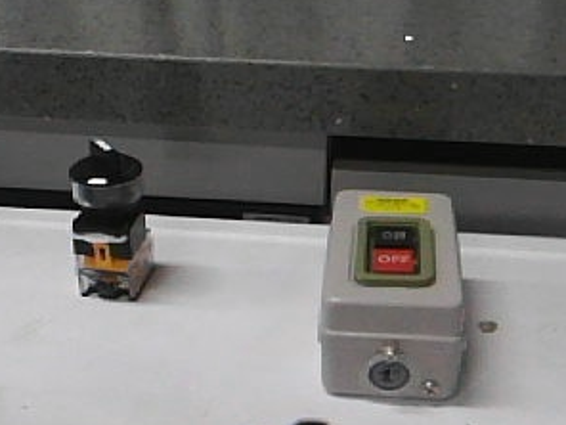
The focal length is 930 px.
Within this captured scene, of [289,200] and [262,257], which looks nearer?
[262,257]

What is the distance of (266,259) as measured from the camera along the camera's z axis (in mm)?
484

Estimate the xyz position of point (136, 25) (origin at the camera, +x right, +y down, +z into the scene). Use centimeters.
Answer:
(-8.2, -10.4, 53.0)

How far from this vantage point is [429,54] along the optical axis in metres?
0.48

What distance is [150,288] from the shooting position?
0.46 m

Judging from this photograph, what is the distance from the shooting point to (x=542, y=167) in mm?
488

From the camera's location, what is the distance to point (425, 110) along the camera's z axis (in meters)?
0.47

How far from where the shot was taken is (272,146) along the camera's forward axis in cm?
50.2

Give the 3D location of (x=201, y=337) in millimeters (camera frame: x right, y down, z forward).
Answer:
(-37, 57, 423)

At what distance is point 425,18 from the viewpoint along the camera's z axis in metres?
0.54

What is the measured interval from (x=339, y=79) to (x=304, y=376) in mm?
155

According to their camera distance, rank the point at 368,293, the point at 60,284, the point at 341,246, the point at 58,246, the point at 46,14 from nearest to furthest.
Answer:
the point at 368,293
the point at 341,246
the point at 60,284
the point at 58,246
the point at 46,14

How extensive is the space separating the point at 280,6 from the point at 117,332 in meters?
0.24

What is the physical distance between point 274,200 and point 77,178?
0.418 feet

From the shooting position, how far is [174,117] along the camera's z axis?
49.1 cm

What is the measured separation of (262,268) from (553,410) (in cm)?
16.5

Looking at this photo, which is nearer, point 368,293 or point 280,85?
point 368,293

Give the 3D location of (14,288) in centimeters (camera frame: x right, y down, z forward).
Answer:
(-13.2, 3.7, 46.2)

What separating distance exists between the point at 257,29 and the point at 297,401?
0.23m

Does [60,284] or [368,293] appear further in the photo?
[60,284]

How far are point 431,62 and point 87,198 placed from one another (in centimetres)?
18.2

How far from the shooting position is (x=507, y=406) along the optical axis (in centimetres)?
37.6

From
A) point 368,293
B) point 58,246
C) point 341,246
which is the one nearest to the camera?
point 368,293
